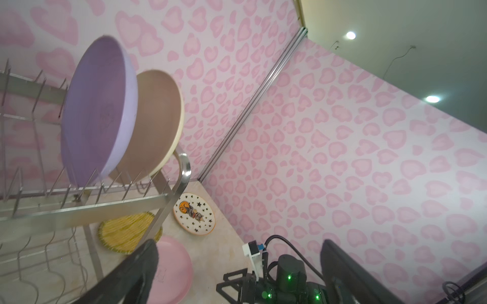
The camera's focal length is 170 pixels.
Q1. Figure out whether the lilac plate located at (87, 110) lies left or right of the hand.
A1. That's left.

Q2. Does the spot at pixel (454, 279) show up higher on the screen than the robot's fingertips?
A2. No.

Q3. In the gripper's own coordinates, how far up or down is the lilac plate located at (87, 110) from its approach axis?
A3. Go 22 mm up.

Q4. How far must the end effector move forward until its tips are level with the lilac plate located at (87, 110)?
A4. Around 203 mm to go.

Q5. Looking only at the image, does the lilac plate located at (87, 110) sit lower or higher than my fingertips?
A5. The lilac plate located at (87, 110) is higher in the image.

